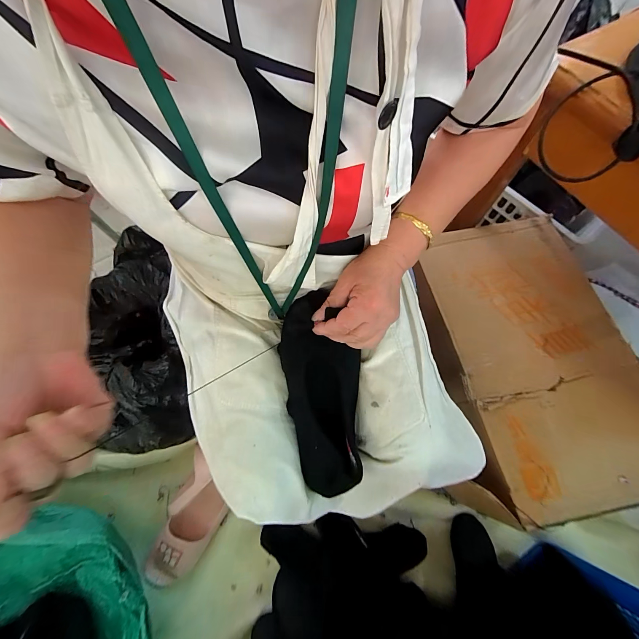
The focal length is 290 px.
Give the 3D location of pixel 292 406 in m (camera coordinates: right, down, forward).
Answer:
(-0.035, 0.114, 0.378)

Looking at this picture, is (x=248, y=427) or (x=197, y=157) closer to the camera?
(x=197, y=157)

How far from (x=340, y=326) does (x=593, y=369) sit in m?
0.51

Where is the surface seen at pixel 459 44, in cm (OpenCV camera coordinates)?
(7.8, -15.3, 16.1)

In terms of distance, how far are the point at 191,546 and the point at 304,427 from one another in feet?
1.78

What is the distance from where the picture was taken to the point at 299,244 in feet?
0.80

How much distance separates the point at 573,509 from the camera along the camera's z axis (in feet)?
1.47

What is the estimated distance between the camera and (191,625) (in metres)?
0.62

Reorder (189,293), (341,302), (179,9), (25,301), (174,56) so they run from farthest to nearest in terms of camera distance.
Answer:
(189,293)
(341,302)
(25,301)
(174,56)
(179,9)

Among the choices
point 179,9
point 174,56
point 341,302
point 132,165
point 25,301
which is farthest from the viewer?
point 341,302

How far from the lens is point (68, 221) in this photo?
290mm

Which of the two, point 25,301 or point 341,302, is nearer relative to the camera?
point 25,301

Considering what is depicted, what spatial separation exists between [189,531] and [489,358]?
75.6 centimetres

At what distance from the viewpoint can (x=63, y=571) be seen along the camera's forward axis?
0.60 meters

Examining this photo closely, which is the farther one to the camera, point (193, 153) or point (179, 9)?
point (193, 153)

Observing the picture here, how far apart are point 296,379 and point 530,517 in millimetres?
440

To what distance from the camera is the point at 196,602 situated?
0.64 metres

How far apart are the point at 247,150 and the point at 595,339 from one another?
65.6cm

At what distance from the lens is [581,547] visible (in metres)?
0.65

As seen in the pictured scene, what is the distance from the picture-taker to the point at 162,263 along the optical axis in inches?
30.26

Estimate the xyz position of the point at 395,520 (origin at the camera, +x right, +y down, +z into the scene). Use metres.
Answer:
(0.175, 0.462, 0.665)

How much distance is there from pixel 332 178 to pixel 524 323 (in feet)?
1.71

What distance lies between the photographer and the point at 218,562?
0.68 meters
